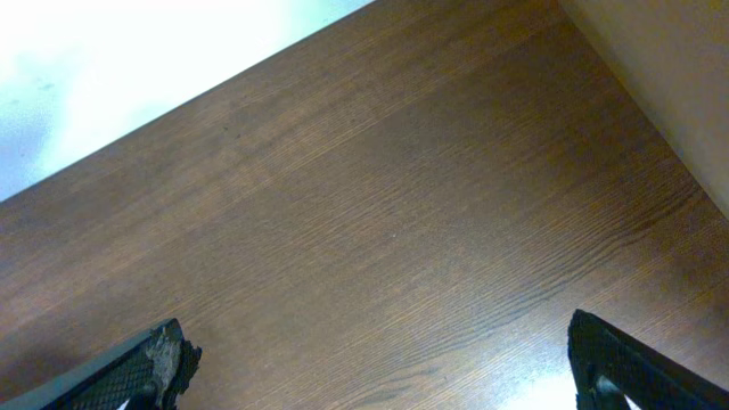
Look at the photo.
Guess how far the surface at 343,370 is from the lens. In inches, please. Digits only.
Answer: 15.7
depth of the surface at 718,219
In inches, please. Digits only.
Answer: 16.5
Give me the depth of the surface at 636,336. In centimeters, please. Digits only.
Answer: 39.8
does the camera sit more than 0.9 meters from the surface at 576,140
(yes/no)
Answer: No.
